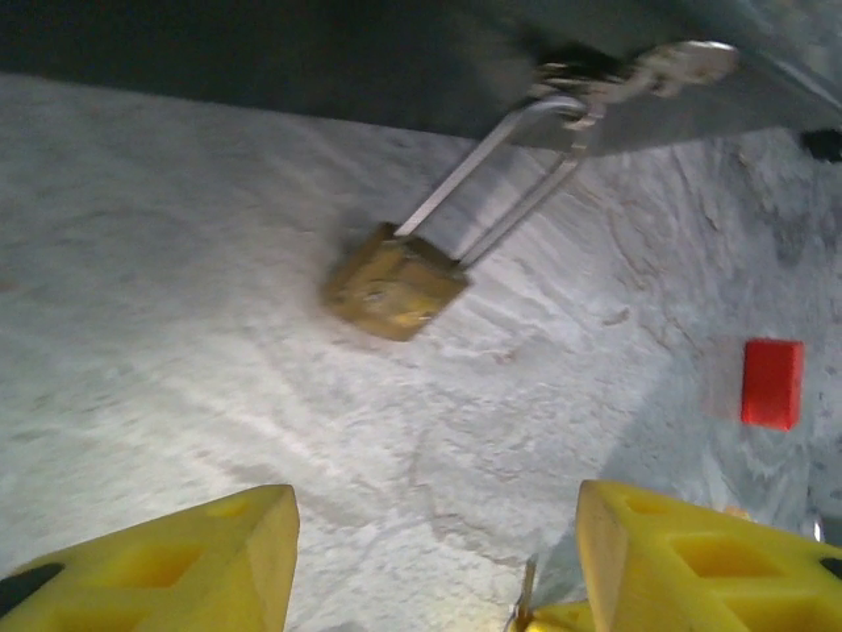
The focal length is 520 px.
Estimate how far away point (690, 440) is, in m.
0.31
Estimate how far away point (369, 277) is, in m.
0.12
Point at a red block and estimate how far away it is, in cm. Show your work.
Position in the image: (772, 374)
Edges: (770, 427), (775, 341)
Span in the image = √((775 − 770)² + (427 − 341)²) = 86 px
Real span ≈ 6.2 cm
Depth = focal length × real span ÷ span in the image = 520 × 6.2 ÷ 86 = 37.5 cm
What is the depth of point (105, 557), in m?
0.07
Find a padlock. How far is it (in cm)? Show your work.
Position in the image: (399, 282)
Edges: (354, 324), (580, 99)
Span in the image = √((580 − 354)² + (324 − 99)²) = 319 px
Real span ≈ 7.0 cm
Depth = focal length × real span ÷ span in the image = 520 × 7.0 ÷ 319 = 11.4 cm
